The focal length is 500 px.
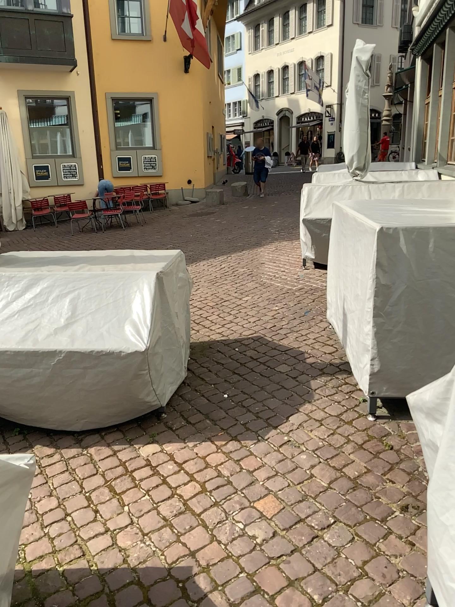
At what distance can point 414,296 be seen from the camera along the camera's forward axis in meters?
2.52

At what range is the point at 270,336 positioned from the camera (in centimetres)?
385

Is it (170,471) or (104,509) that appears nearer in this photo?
(104,509)

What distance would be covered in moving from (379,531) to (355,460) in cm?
43

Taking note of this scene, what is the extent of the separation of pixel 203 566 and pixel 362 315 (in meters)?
1.44

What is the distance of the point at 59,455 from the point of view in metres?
2.64

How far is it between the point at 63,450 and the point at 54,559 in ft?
2.56

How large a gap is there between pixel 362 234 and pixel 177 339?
4.18ft

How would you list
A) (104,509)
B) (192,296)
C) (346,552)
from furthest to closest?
(192,296) > (104,509) > (346,552)

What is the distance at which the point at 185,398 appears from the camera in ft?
10.2

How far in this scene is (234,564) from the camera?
5.96ft

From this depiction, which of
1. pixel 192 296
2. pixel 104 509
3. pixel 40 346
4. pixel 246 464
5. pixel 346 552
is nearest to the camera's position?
pixel 346 552

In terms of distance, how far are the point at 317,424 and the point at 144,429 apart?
947 millimetres

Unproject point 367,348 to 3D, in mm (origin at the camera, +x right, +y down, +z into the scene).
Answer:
(726, 266, 2600)

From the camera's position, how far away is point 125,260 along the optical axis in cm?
295

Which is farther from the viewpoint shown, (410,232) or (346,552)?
(410,232)

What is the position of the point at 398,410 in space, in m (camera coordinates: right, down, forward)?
(0.91, 0.60, 2.69)

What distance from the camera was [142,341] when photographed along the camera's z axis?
2.58 meters

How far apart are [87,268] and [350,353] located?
5.27ft

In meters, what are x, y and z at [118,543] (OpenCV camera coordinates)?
(-0.43, 0.97, 1.99)

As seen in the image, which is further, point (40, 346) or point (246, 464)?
point (40, 346)

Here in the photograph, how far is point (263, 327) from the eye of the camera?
4047 millimetres

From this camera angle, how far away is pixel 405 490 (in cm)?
211
